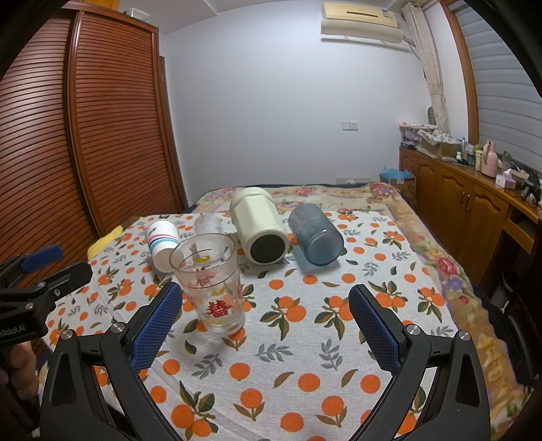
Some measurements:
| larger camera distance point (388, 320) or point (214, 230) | point (214, 230) |
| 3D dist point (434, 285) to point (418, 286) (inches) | 1.1 |
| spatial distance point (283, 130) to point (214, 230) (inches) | 77.1 |
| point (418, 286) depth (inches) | 9.3 |
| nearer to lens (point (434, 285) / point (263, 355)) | point (263, 355) |
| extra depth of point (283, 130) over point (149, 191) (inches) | 35.7 |
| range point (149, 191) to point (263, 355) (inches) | 47.2 |
